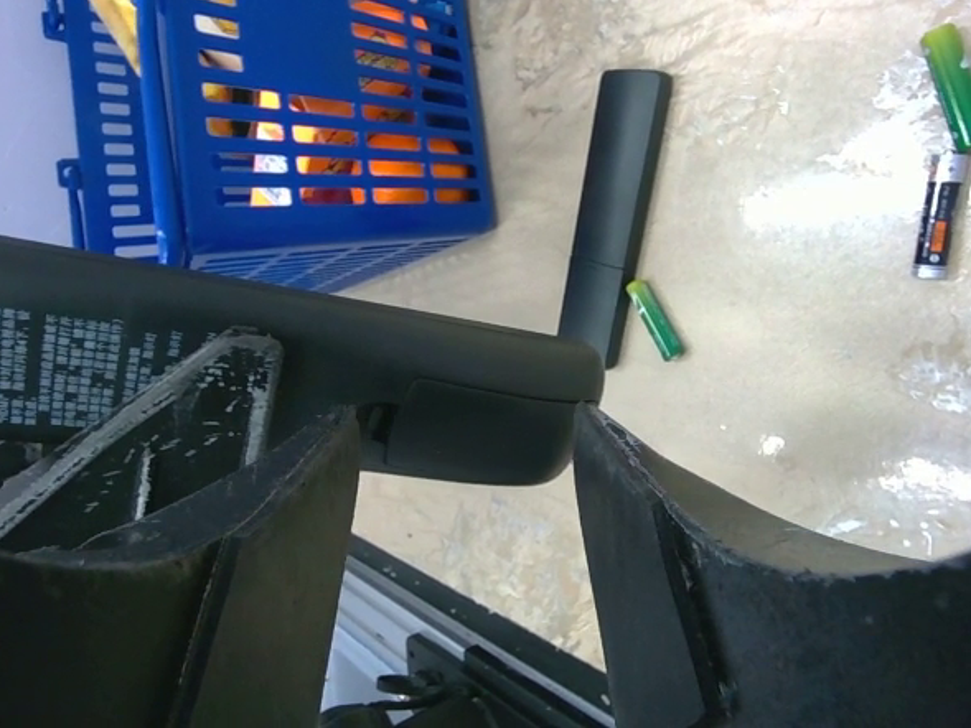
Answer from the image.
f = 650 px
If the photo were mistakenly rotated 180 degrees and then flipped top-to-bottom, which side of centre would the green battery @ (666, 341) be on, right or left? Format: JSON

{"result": "left"}

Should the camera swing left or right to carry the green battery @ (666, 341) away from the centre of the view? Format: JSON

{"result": "left"}

